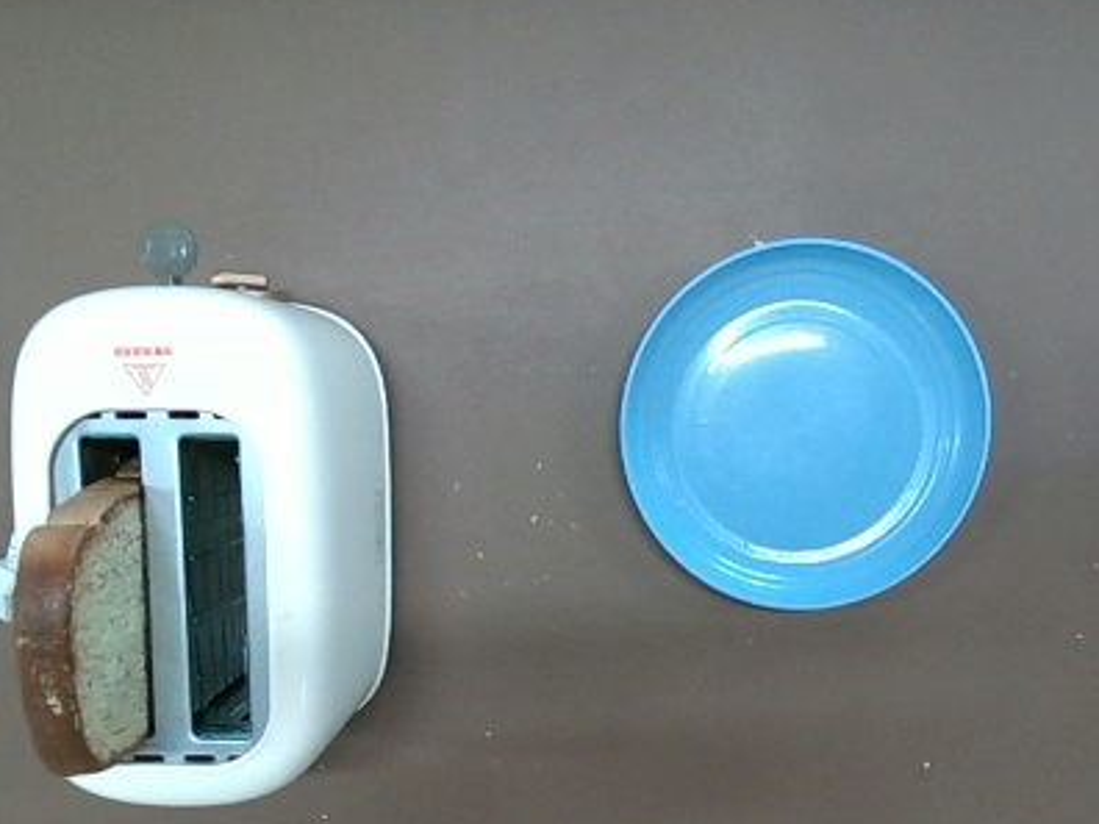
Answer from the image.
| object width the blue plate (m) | 0.196 |
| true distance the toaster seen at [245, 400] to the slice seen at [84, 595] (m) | 0.100 |
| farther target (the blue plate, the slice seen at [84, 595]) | blue plate |
